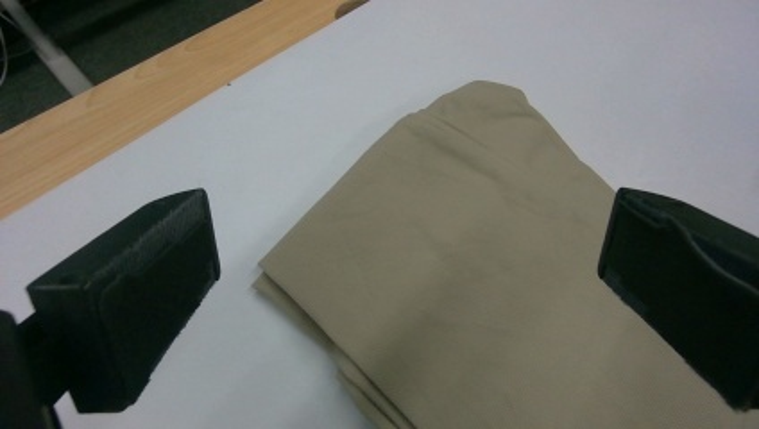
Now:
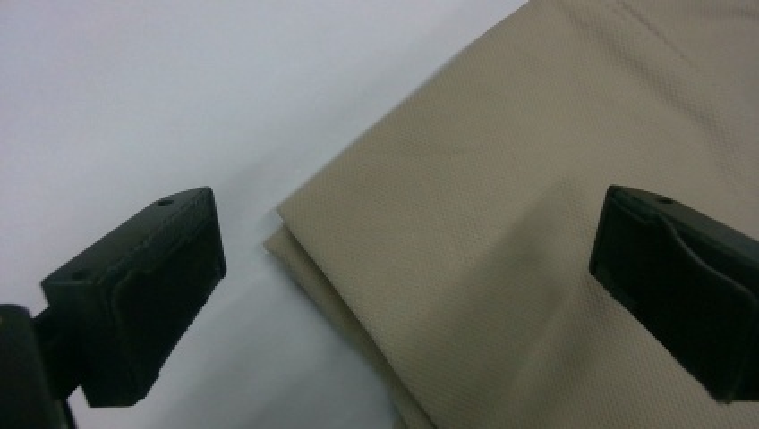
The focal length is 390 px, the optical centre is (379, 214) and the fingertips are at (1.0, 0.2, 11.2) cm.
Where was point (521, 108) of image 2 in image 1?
[401, 184]
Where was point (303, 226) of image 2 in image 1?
[278, 271]
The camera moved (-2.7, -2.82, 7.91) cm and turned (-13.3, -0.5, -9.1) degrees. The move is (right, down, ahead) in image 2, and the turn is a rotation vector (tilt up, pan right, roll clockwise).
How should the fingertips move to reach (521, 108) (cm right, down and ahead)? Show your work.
Match in image 1: (401, 184)
Lens distortion: small
Corrected for the turn = (401, 184) rotated by (13.3, 0.5, 9.1) degrees = (418, 94)
Shift in x = 418 - 521 = -103 px
Pixels from centre = 418 - 379 = 39 px
Depth = (focal length · move right - pixels from centre · move ahead) / shift = (390 · (-2.7) - 39 · 7.91) / (-103) = (-1053 - 308.49) / (-103) = -1361.49 / (-103) = 13.2 cm
Right of the camera = (x - centre x) · depth / focal length = (521 - 379) · 13.2 / 390 = 4.8 cm
Down from the camera = (y - centre y) · depth / focal length = (108 - 214) · 13.2 / 390 = -3.6 cm
Offset = (right, down, depth) - fingertips = (4.8, -3.6, 13.2) - (1.0, 0.2, 11.2) = (3.8, -3.8, 2.0) cm
Between the fingers? no
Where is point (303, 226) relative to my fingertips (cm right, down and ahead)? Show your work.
Match in image 1: (278, 271)
Lens distortion: small
Corrected for the turn = (278, 271) rotated by (13.3, 0.5, 9.1) degrees = (281, 164)
Shift in y = 164 - 226 = -62 px
Pixels from centre = 164 - 214 = -50 px
Depth = (focal length · move down - pixels from centre · move ahead) / shift = (390 · (-2.82) - (-50) · 7.91) / (-62) = (-1099.8 - (-395.5)) / (-62) = -704.3 / (-62) = 11.4 cm
Right of the camera = (x - centre x) · depth / focal length = (303 - 379) · 11.4 / 390 = -2.2 cm
Down from the camera = (y - centre y) · depth / focal length = (226 - 214) · 11.4 / 390 = 0.4 cm
Offset = (right, down, depth) - fingertips = (-2.2, 0.4, 11.4) - (1.0, 0.2, 11.2) = (-3.2, 0.2, 0.2) cm
Between the fingers? maybe
